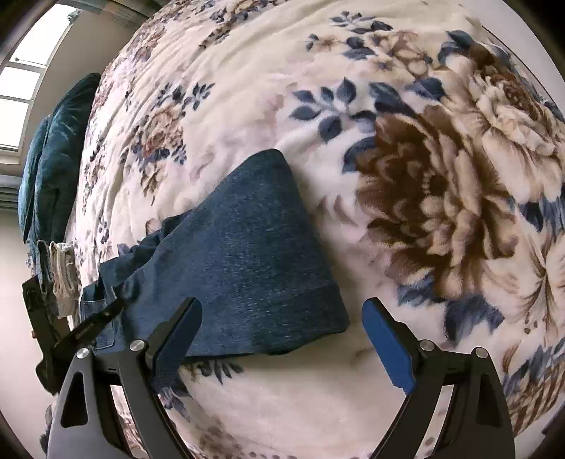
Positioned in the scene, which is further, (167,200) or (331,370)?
(167,200)

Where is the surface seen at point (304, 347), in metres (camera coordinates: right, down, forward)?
(0.017, 0.081, 0.151)

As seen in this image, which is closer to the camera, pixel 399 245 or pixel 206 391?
pixel 399 245

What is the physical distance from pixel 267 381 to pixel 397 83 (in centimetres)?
27.4

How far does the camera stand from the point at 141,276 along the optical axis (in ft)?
0.686

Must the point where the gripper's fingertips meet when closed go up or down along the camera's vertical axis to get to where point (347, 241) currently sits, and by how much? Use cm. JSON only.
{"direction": "up", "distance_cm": 3.5}

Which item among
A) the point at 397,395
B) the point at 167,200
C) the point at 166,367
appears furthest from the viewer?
the point at 167,200

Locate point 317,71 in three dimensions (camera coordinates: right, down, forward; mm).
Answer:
(34, -163, 164)

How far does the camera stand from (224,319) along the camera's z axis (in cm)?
14.7

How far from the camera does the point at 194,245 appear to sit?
0.549ft

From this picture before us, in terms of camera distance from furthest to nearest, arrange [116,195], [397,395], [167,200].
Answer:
[116,195] → [167,200] → [397,395]

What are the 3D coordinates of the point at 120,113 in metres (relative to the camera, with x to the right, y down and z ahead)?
(-0.374, -0.291, 0.338)

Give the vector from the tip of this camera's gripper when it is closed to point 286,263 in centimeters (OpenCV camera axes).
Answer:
(0.2, -2.2, 0.4)

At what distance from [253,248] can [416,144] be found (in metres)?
0.138

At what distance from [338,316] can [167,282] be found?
156mm

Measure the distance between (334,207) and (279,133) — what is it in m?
0.081

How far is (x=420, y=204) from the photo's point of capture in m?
0.127

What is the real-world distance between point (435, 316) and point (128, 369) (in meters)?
0.171

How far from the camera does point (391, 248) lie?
0.138 meters

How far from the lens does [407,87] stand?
0.125 meters

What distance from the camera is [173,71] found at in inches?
10.38

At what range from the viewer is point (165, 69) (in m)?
0.276

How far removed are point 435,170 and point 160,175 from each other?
29.3 cm

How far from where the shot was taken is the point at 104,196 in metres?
0.324

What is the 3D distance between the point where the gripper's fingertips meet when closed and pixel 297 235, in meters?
0.040

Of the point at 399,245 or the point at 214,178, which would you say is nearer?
the point at 399,245

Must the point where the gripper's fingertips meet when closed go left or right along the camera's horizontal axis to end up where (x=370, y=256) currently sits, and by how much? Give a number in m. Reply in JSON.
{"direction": "right", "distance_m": 0.060}
